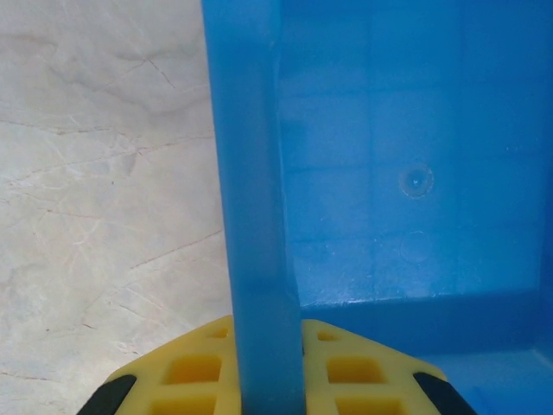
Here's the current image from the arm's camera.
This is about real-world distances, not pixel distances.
Please compute the straight-line distance between pixel x=19, y=162 and pixel x=547, y=303.

0.268 meters.

I'm wondering how far pixel x=427, y=215 is from pixel x=56, y=98.

0.182 meters.

I'd like the distance from the camera to pixel x=427, y=215.

0.164 meters.

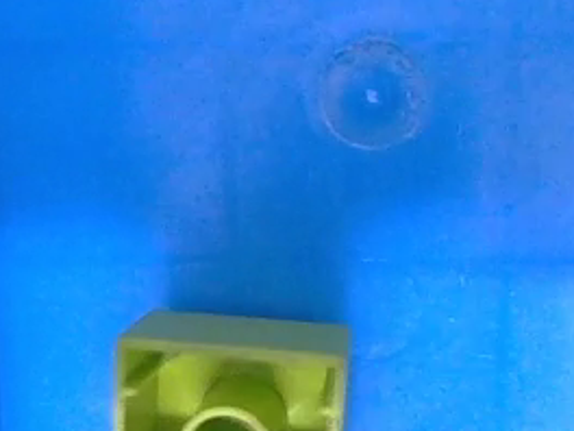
Please compute the straight-line distance between pixel x=455, y=142 and pixel x=503, y=358.

0.034 meters.

I'm wondering how far pixel x=244, y=5 is from pixel x=148, y=275.

0.044 meters.

I'd like the distance from the camera to pixel x=148, y=275.

0.137 meters.

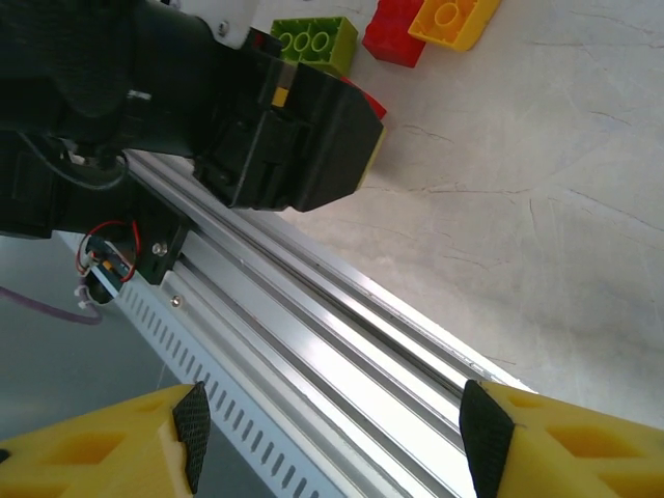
Please compute the straight-line distance between pixel x=402, y=165 and pixel x=163, y=258.

0.222 meters.

I'm wondering how far pixel x=439, y=417 is from pixel x=138, y=280.

0.296 meters.

I'd like the distance from the camera to pixel x=138, y=280.

0.383 meters.

